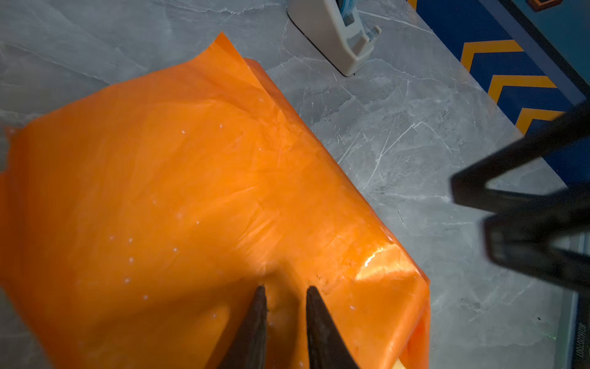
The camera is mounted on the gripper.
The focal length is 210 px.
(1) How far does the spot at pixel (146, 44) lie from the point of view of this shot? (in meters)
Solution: About 0.196 meters.
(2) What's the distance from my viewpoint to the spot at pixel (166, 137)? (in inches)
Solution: About 4.0 inches.
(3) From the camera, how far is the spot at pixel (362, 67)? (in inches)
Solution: About 11.3 inches.
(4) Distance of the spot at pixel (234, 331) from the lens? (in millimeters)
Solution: About 86 millimeters.
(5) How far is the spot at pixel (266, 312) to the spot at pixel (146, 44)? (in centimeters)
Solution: About 24.1 centimeters.
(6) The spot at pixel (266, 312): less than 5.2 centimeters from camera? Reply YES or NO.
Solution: NO.
